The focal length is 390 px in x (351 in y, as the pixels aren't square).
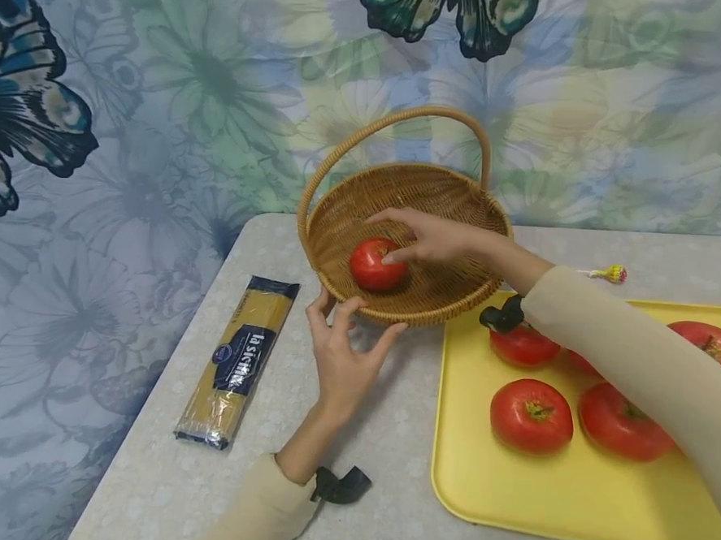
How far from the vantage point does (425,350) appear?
0.521 metres

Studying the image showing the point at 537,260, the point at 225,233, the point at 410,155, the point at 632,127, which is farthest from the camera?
the point at 225,233

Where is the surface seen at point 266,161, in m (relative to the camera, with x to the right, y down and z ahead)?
(-0.148, -0.192, 0.617)

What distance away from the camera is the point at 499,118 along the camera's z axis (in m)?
0.474

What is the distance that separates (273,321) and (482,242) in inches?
12.72

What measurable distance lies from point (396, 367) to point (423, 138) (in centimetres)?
35.2

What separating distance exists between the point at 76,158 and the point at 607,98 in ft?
1.904

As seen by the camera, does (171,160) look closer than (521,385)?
No

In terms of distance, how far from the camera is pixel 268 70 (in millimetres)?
455

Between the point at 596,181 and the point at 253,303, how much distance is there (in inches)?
20.51

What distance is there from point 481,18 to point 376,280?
0.348 meters

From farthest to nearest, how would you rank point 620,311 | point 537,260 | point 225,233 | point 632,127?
point 225,233
point 632,127
point 537,260
point 620,311

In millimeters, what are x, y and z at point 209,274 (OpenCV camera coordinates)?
(-243, 7, 641)

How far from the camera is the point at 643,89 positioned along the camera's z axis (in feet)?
1.321

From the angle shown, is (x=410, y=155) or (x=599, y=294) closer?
(x=599, y=294)

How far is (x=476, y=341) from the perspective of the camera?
51.8cm

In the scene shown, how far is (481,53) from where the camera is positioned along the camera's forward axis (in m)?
0.396

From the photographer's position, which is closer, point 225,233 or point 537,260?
point 537,260

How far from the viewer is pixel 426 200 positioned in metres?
0.604

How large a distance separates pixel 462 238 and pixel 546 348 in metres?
0.177

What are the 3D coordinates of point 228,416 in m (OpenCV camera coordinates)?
(-0.160, 0.200, 0.487)

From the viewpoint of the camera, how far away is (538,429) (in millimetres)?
380

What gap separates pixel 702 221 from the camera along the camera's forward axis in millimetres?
540
